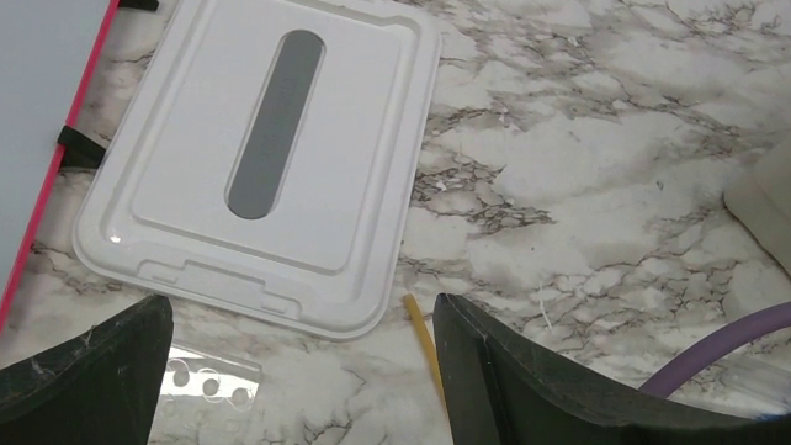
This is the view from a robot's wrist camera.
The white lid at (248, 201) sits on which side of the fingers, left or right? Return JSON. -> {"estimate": "left"}
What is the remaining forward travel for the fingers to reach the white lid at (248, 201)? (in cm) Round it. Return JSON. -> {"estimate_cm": 17}
